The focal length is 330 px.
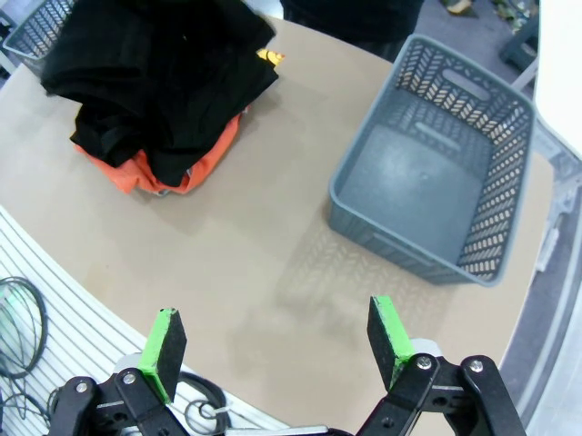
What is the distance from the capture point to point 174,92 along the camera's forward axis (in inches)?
15.05

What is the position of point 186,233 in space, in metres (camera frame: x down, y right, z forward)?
(0.010, -0.148, 0.455)

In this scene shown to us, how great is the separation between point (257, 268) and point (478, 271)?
29.0 cm

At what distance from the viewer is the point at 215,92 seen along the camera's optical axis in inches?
16.20

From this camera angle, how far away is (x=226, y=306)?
43.1 cm

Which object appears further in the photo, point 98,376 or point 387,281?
point 98,376

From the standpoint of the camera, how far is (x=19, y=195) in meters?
0.470

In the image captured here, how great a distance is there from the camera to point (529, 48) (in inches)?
62.06

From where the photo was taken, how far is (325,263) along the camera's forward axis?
1.464 feet

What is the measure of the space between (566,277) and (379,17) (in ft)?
5.367

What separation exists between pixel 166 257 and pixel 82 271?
150 millimetres

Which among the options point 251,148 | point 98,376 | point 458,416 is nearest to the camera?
point 458,416

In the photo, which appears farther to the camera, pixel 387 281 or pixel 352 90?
pixel 352 90

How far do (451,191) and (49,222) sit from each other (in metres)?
0.660

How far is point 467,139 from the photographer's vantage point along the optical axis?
0.492 meters

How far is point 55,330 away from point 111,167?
0.415m

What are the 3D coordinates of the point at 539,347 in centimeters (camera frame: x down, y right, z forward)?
(60.1, 123.3, 123.2)

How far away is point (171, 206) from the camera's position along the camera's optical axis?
0.465 metres

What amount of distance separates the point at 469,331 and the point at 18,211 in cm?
78.8

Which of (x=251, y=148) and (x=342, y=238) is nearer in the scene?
(x=342, y=238)

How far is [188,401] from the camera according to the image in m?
0.514

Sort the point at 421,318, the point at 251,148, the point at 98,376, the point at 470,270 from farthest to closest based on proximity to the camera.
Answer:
1. the point at 98,376
2. the point at 251,148
3. the point at 421,318
4. the point at 470,270

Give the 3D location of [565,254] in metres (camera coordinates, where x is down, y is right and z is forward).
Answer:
(0.153, 1.482, 1.346)
